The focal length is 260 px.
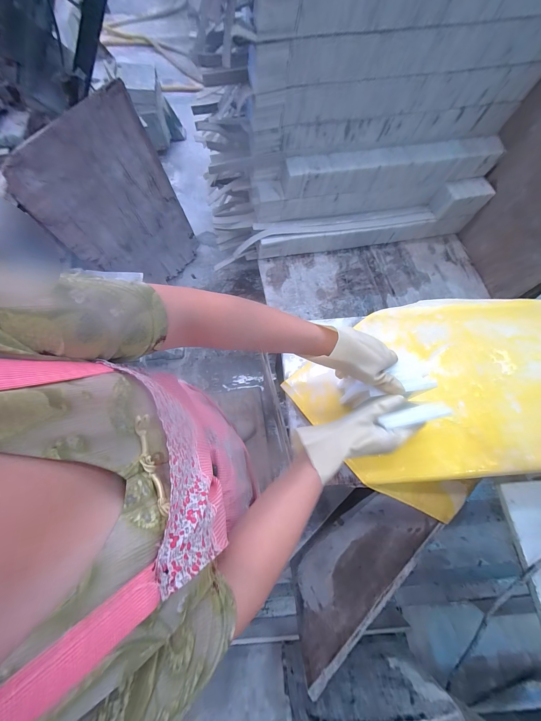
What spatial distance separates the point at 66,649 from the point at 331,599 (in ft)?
2.345

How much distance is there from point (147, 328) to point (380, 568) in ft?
2.236

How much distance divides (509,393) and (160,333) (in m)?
0.594

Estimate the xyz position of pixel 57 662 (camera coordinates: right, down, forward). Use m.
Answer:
(-0.093, 0.132, 0.115)

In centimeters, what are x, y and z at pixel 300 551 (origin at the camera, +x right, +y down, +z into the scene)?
(11.6, 74.6, 103.0)

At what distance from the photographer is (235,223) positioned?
1217mm

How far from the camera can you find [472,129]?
1.077 metres

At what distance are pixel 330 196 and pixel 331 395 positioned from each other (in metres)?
1.033

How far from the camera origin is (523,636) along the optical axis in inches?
35.83

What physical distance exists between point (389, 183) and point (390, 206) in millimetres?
120

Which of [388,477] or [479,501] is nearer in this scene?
[388,477]

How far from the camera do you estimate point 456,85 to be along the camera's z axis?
0.932m

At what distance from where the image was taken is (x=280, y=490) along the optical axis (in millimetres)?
328

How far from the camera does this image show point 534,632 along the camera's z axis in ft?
2.983

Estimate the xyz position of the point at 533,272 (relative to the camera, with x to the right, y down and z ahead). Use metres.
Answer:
(1.064, -0.355, 1.067)

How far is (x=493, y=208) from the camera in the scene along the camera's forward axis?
1157mm

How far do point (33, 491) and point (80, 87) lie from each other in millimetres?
1258

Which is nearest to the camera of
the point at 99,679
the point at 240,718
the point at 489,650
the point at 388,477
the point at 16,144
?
the point at 99,679

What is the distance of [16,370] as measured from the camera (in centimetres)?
16.1

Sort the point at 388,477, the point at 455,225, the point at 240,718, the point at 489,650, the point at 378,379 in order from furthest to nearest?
the point at 455,225, the point at 489,650, the point at 240,718, the point at 388,477, the point at 378,379

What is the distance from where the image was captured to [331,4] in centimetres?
72.4

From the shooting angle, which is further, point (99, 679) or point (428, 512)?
point (428, 512)

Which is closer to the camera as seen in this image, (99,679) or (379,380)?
(99,679)
